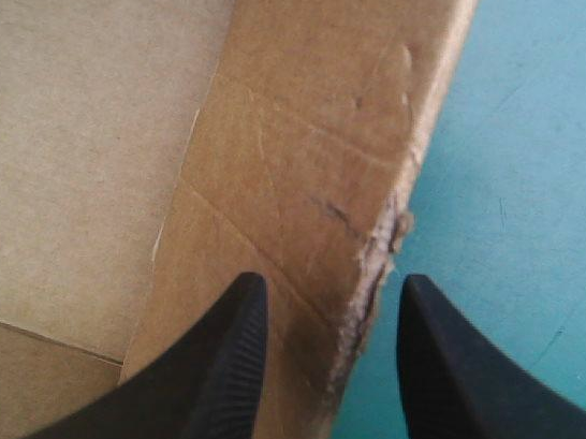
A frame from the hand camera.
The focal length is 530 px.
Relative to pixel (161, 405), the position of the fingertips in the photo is higher.
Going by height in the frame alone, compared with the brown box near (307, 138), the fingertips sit lower.
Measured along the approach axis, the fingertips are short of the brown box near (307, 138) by 0.023 m.
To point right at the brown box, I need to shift 0.006 m left and 0.035 m up.
